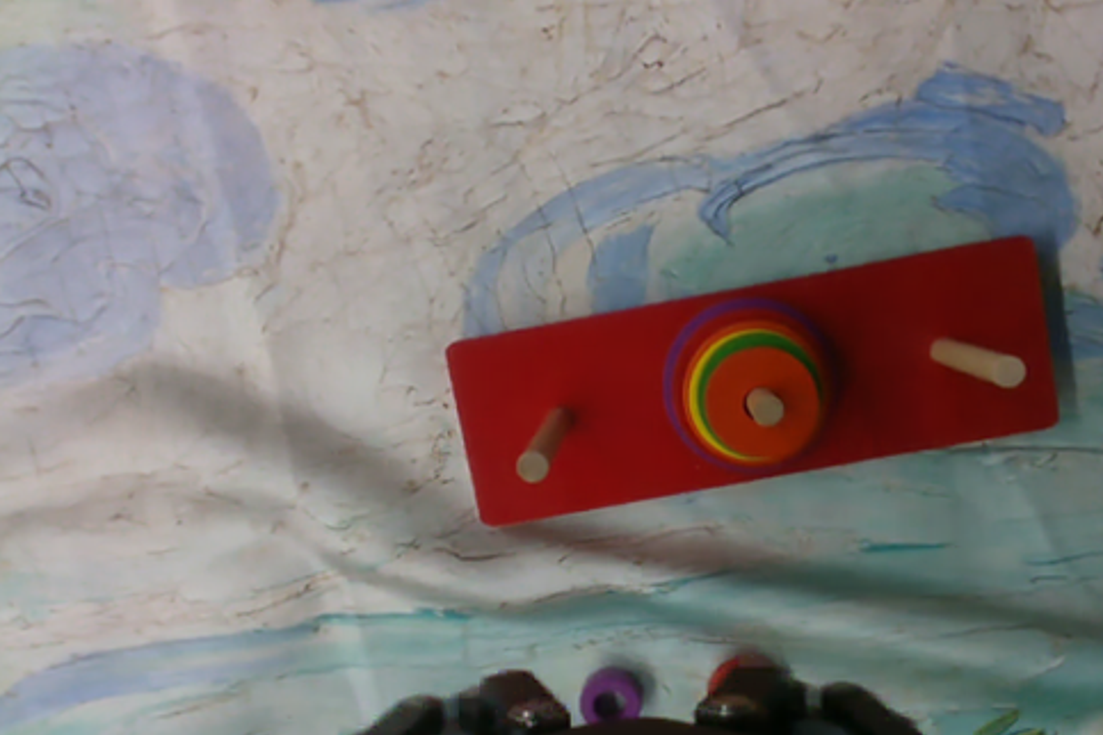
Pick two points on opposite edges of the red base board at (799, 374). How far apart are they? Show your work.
Actual span ~ 17.9 cm
Edge pixels: (464, 437), (1046, 329)
Apparent span = sqrt((1046 - 464)**2 + (437 - 329)**2) = 592 px
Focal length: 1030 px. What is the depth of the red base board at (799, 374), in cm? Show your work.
Distance from the camera = focal length * actual span / apparent span = 1030 * 17.9 / 592 = 31.1 cm
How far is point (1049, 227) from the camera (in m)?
0.32
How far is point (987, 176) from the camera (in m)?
0.32
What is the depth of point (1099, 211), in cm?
31.5
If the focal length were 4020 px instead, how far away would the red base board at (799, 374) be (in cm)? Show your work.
Distance from the camera = focal length * actual span / apparent span = 4020 * 17.9 / 592 = 121.6 cm
